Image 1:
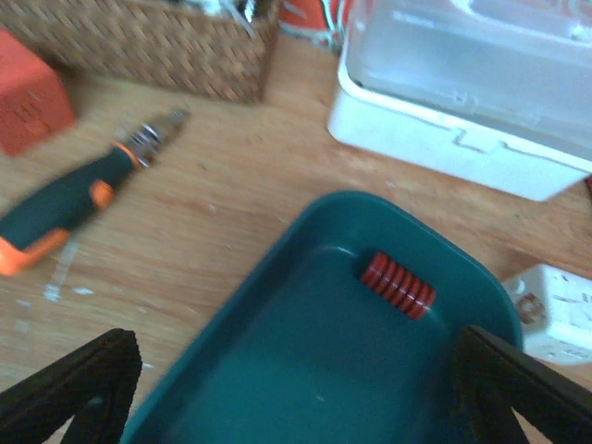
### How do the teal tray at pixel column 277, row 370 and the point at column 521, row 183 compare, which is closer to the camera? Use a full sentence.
Checking the teal tray at pixel column 277, row 370 against the point at column 521, row 183, the one with less depth is the teal tray at pixel column 277, row 370.

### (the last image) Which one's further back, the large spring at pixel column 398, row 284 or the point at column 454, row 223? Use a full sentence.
Of the large spring at pixel column 398, row 284 and the point at column 454, row 223, the one with the larger depth is the point at column 454, row 223.

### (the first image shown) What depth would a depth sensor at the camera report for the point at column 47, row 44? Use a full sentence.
The point at column 47, row 44 has a depth from the camera of 30.8 centimetres.

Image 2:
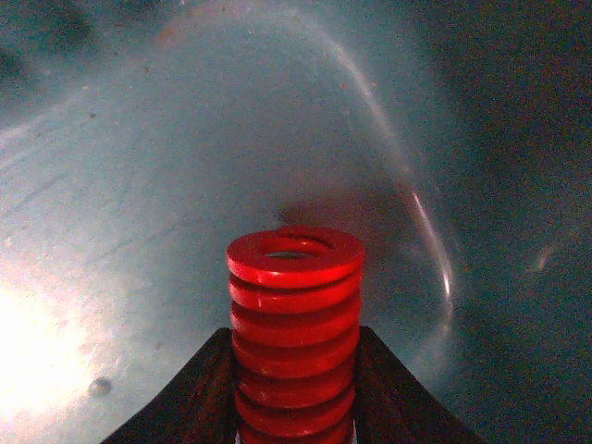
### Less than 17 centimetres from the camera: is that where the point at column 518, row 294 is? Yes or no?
yes

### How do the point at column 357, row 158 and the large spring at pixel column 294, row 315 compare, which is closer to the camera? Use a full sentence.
Looking at the point at column 357, row 158 and the large spring at pixel column 294, row 315, what sits nearer the lens is the large spring at pixel column 294, row 315.

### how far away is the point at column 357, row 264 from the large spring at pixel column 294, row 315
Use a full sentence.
distance from the large spring at pixel column 294, row 315 to the point at column 357, row 264 is roughly 1.7 centimetres

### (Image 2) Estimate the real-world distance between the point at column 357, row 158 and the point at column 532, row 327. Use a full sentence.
The segment joining the point at column 357, row 158 and the point at column 532, row 327 has a length of 6.7 centimetres.

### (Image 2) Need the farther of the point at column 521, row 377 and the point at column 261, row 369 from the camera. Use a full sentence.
Between the point at column 521, row 377 and the point at column 261, row 369, the more distant from the lens is the point at column 521, row 377.

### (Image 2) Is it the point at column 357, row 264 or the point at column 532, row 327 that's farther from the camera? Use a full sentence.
Between the point at column 357, row 264 and the point at column 532, row 327, the greater distance from the camera belongs to the point at column 532, row 327.

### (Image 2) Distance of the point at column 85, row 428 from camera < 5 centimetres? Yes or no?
no

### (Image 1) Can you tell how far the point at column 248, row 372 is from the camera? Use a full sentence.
The camera is separated from the point at column 248, row 372 by 23.9 centimetres.

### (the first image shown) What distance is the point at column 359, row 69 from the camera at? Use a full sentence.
The camera is separated from the point at column 359, row 69 by 29.7 centimetres.

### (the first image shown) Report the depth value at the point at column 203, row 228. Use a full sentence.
The distance from the camera to the point at column 203, row 228 is 28.8 centimetres.

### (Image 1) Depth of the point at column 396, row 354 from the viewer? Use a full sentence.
Looking through the camera, the point at column 396, row 354 is about 26.6 centimetres away.

